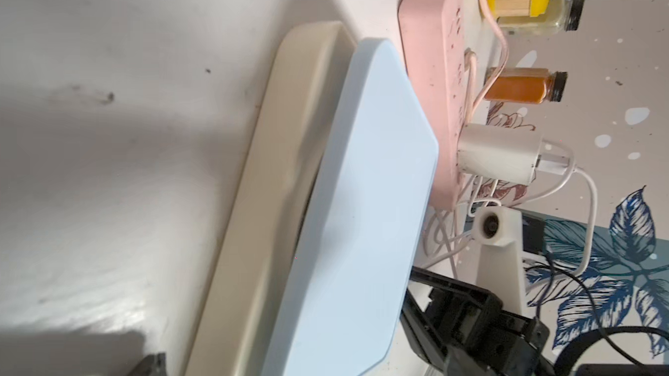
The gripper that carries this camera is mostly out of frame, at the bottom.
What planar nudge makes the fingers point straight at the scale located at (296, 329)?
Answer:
Left: 0.1 centimetres, up: 0.8 centimetres.
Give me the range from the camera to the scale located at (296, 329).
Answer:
About 9.7 centimetres.
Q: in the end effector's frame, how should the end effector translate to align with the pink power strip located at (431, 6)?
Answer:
Right: 7.2 centimetres, up: 8.5 centimetres.
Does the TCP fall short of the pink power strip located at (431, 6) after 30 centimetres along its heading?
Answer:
No.
